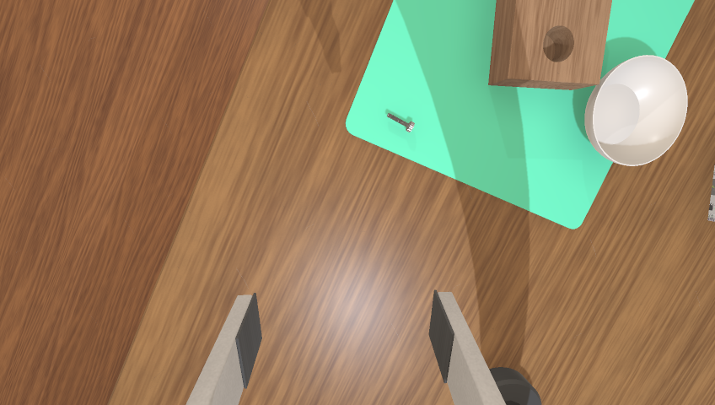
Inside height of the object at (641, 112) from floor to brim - 0.027 metres
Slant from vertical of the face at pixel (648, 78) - 41°
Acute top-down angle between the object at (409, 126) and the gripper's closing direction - 26°
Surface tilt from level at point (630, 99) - 0°
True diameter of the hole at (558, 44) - 0.029 metres
